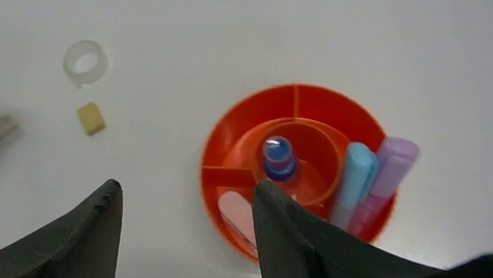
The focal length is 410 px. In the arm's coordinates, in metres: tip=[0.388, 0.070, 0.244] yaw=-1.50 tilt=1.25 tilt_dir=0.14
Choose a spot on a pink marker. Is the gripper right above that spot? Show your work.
Pink marker: at (399, 153)
Where the gripper would land: (239, 244)
Offset right in the image ≈ 0.110 m
Offset up in the image ≈ 0.045 m
Image right, in the arm's axes = (cos(yaw), sin(yaw)) = (cos(-1.50), sin(-1.50)) = (0.071, -0.997)
Image up, in the arm's axes = (-sin(yaw), cos(yaw)) = (0.997, 0.071)
Move = offset right × image right + offset up × image up = 0.110 × (0.071, -0.997) + 0.045 × (0.997, 0.071) = (0.053, -0.106) m
New position = tip + move = (0.388, 0.070) + (0.053, -0.106) = (0.441, -0.036) m
Length of the move = √(0.053² + (-0.106)²) = 0.119 m
Lined up (within 0.02 m)? 0.119 ≥ 0.02, so no
